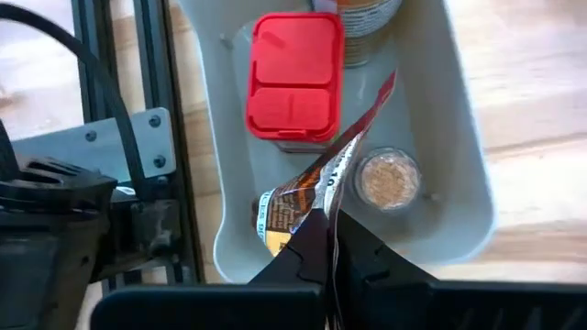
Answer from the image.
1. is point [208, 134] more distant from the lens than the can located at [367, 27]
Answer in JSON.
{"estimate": true}
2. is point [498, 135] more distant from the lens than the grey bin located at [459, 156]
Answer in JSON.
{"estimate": true}
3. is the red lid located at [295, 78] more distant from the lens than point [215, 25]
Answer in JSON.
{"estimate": false}
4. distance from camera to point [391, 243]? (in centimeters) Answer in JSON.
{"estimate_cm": 21.2}
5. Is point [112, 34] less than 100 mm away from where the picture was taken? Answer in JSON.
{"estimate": false}
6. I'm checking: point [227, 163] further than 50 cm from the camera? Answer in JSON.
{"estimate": false}
